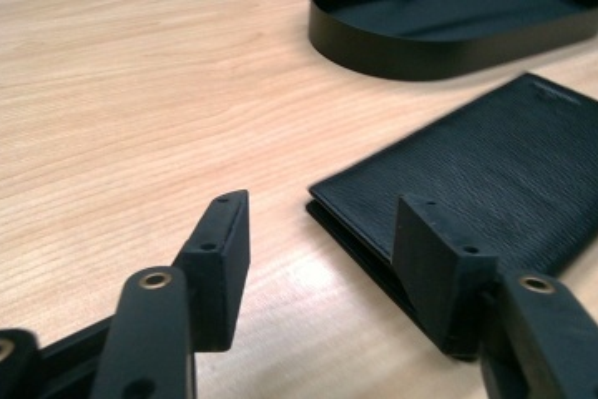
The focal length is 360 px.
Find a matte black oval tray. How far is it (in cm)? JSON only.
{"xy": [396, 39], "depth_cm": 23.9}
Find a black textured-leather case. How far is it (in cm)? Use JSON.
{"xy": [525, 160], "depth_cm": 19.2}
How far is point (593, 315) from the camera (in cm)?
14.3
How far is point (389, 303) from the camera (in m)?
0.145
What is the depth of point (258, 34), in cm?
30.6
